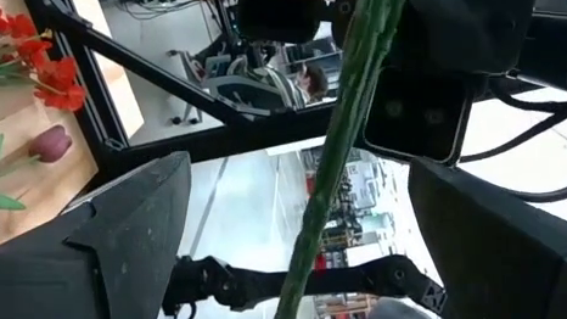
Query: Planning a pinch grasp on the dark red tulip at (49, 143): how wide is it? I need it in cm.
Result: 4.3 centimeters
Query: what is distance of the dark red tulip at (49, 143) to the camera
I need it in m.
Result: 0.449 meters
